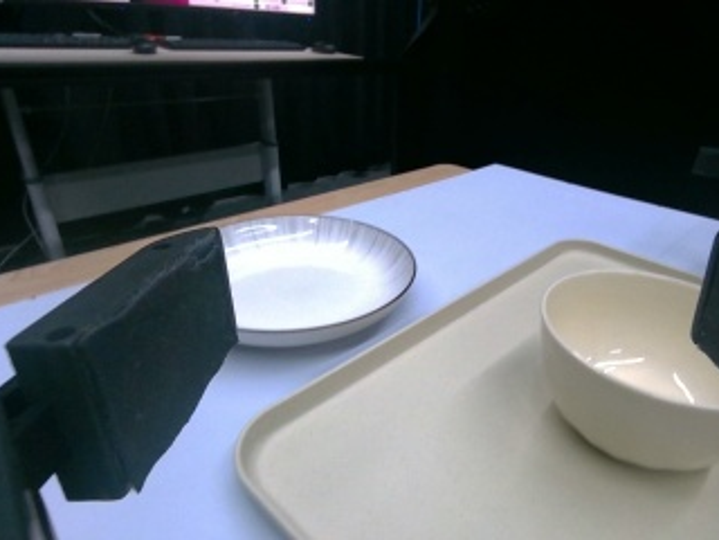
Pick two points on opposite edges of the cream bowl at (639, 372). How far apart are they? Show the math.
Physical size ≈ 11.7 cm
Edges: (590, 272), (687, 470)
Size in the image = sqrt((687 - 590)^2 + (470 - 272)^2) = 220 px
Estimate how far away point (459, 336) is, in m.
0.337
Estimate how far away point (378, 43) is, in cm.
246.3
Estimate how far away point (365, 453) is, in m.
0.243
